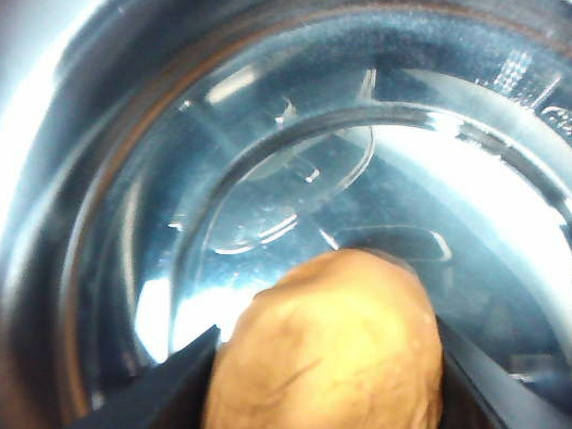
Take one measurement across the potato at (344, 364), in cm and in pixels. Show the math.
Physical size ~ 4.2 cm
Endpoints: (215, 364), (440, 364)
Size in pixels = 440 - 215 = 225 px
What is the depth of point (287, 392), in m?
0.083
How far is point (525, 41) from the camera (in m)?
0.121
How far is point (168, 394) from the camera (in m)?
0.078
